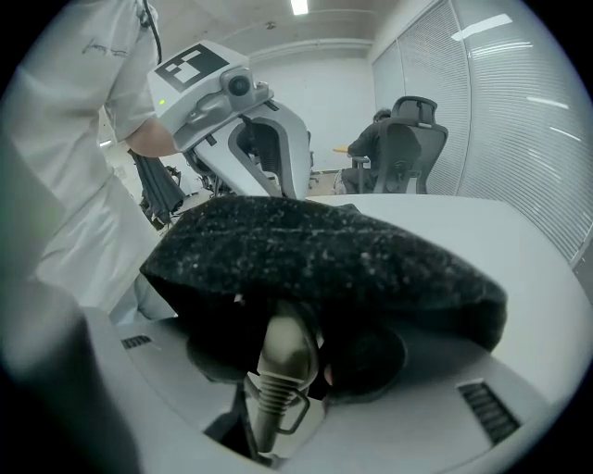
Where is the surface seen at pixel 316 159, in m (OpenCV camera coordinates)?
(0.375, -1.581, 2.750)

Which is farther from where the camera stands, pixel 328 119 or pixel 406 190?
pixel 328 119

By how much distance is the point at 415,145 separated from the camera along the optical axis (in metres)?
0.624

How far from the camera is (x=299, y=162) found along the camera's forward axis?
88 millimetres

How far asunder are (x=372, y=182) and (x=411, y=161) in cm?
35.3

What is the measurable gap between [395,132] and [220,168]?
1.001m

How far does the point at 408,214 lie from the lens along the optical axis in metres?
0.263

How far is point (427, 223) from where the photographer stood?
22.8 cm

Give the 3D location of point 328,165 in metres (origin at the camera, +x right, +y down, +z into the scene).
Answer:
(0.632, -1.470, 2.770)

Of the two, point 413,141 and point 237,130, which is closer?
point 237,130

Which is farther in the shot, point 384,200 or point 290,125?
point 384,200

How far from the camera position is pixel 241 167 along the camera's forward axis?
8.3cm

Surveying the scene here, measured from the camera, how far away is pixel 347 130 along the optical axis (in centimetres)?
228.1

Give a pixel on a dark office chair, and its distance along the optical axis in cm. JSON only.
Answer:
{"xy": [408, 153], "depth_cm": 67.8}

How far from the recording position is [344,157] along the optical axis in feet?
8.540

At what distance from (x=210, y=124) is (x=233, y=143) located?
2.9 cm

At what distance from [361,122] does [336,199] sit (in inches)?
115.36

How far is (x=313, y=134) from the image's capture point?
2.474 m

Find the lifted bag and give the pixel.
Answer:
[324, 259]
